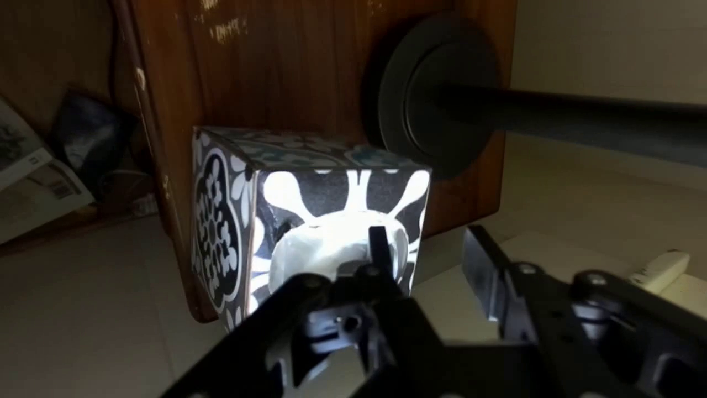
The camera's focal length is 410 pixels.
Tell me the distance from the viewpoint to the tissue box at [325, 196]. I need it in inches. 7.1
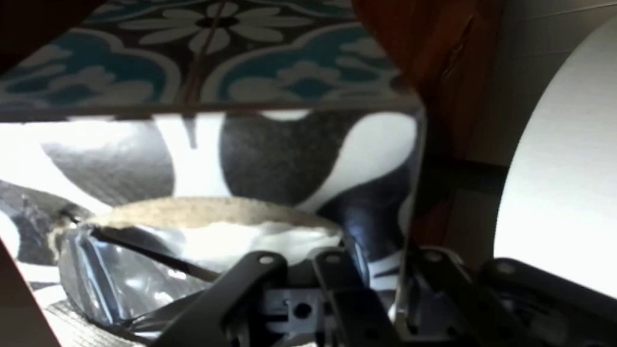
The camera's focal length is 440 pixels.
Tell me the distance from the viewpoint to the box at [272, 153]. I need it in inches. 4.2
